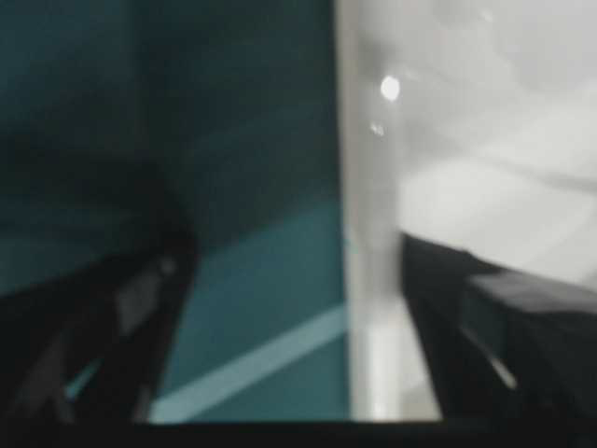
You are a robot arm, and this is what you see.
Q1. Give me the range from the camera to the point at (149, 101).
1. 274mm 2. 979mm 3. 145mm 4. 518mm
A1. 3

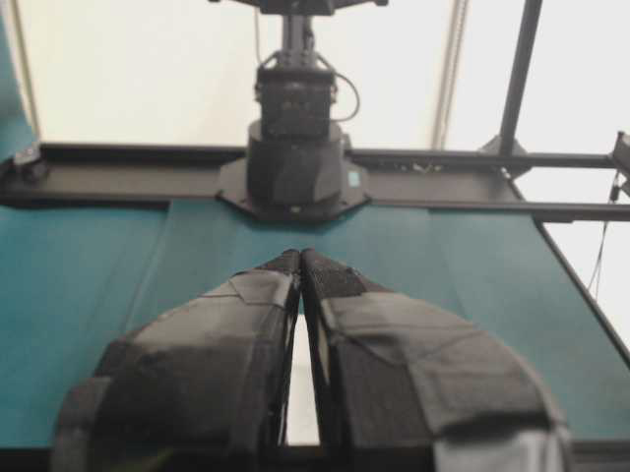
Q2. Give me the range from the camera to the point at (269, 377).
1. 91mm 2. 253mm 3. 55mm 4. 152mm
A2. 1

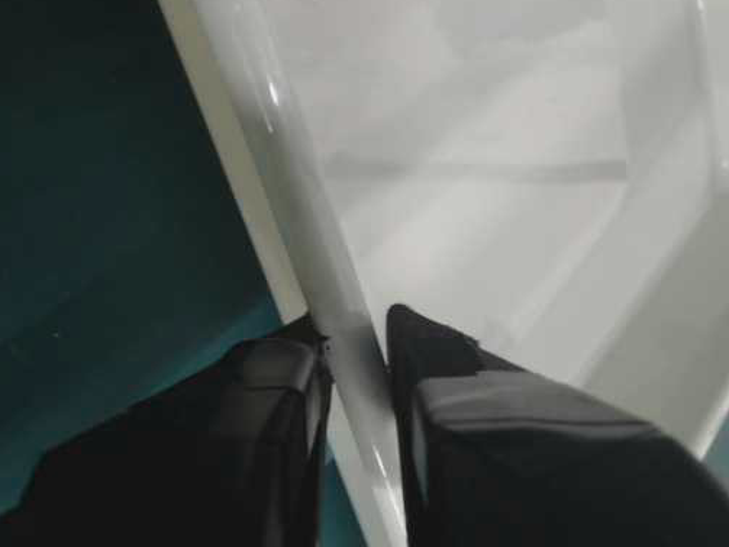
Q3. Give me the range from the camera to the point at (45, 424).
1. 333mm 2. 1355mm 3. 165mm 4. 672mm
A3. 3

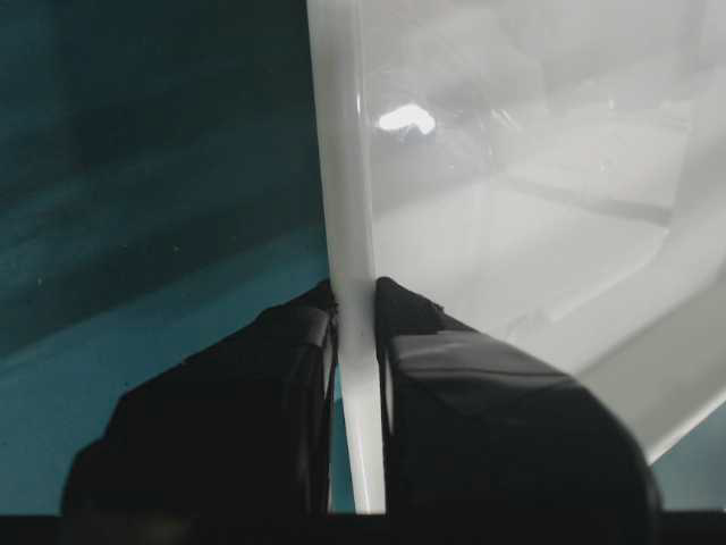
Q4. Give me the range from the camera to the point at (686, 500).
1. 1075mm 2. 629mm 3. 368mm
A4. 3

